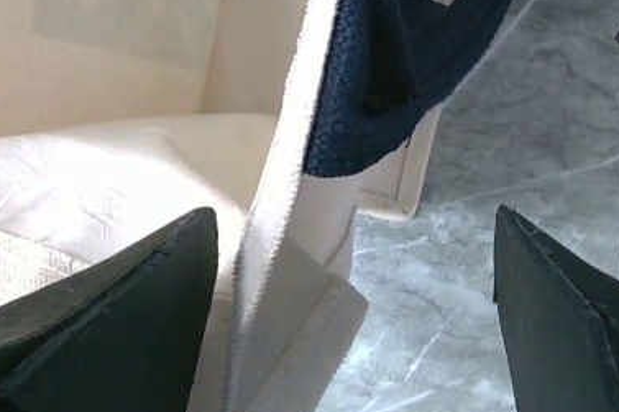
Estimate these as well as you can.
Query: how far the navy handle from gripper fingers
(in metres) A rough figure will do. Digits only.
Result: 0.05
